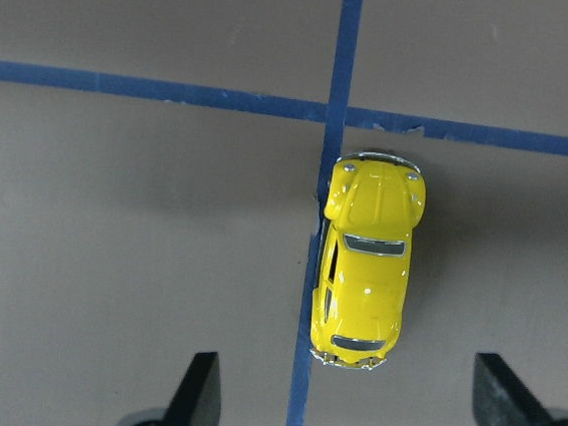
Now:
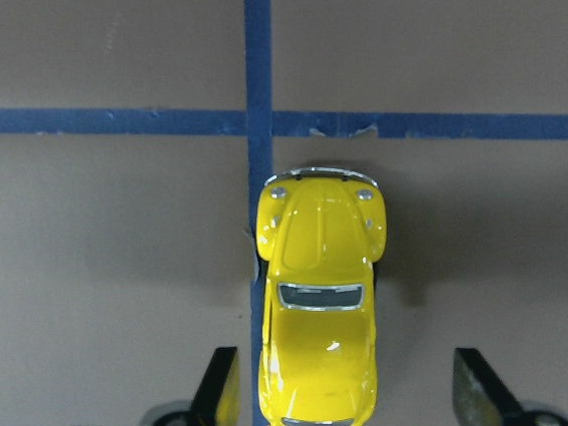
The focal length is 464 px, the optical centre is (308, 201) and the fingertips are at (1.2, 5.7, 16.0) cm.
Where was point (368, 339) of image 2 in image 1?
[405, 280]
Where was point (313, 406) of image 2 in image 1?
[359, 326]
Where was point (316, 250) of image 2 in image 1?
[374, 212]
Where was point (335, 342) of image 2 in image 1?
[382, 279]
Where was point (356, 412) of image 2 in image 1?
[388, 337]
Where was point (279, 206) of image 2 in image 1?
[349, 178]
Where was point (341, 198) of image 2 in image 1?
[395, 177]
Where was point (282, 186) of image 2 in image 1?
[352, 163]
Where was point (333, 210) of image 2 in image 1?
[388, 186]
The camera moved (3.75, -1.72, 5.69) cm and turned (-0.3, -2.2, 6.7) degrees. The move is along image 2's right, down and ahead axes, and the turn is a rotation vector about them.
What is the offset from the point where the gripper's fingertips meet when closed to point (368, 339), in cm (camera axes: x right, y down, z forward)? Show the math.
Same point in image 1: (405, 280)
Lens distortion: small
Corrected for the turn = (405, 280) rotated by (0.3, 2.2, -6.7) degrees = (432, 265)
Parallax in y = 265 - 339 = -74 px
Pixels from centre = 265 - 201 = 64 px
Depth = (focal length * move down - pixels from centre * move ahead) / parallax = (464 * (-1.72) - 64 * 5.69) / (-74) = (-798.08 - 364.16) / (-74) = -1162.24 / (-74) = 15.7 cm
Right of the camera = (x - centre x) * depth / focal length = (368 - 308) * 15.7 / 464 = 2.0 cm
Down from the camera = (y - centre y) * depth / focal length = (339 - 201) * 15.7 / 464 = 4.7 cm
Offset = (right, down, depth) - fingertips = (2.0, 4.7, 15.7) - (1.2, 5.7, 16.0) = (0.8, -1.0, -0.3) cm
Between the fingers? maybe
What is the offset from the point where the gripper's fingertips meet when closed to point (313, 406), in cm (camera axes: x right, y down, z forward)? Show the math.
Same point in image 1: (359, 326)
Lens distortion: small
Corrected for the turn = (359, 326) rotated by (0.3, 2.2, -6.7) degrees = (391, 316)
Parallax in y = 316 - 406 = -90 px
Pixels from centre = 316 - 201 = 115 px
Depth = (focal length * move down - pixels from centre * move ahead) / parallax = (464 * (-1.72) - 115 * 5.69) / (-90) = (-798.08 - 654.35) / (-90) = -1452.43 / (-90) = 16.1 cm
Right of the camera = (x - centre x) * depth / focal length = (313 - 308) * 16.1 / 464 = 0.2 cm
Down from the camera = (y - centre y) * depth / focal length = (406 - 201) * 16.1 / 464 = 7.1 cm
Offset = (right, down, depth) - fingertips = (0.2, 7.1, 16.1) - (1.2, 5.7, 16.0) = (-1.0, 1.4, 0.1) cm
Between the fingers? maybe
